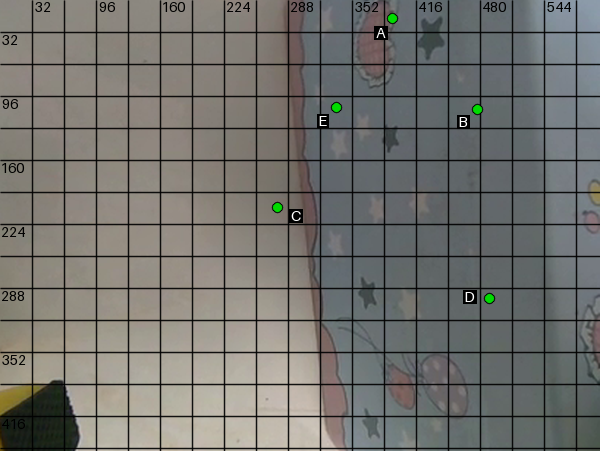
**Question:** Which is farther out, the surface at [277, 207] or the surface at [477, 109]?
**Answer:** the surface at [277, 207]

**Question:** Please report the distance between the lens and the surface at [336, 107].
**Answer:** about 4.6 inches

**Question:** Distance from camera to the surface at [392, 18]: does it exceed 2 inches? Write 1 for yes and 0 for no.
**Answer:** 1

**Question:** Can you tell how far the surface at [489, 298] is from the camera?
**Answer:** about 3.3 inches

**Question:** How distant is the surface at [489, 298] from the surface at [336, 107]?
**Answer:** about 2.1 inches

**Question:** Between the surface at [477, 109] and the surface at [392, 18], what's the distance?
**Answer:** about 1.0 inches

